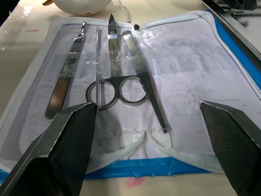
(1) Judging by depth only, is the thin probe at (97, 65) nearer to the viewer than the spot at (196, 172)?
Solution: no
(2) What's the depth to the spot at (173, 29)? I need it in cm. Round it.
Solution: 15
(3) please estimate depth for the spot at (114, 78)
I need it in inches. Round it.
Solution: 5
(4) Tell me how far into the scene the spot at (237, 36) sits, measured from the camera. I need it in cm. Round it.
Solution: 14
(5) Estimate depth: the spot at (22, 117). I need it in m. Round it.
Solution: 0.10
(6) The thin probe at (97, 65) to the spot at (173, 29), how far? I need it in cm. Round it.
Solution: 8
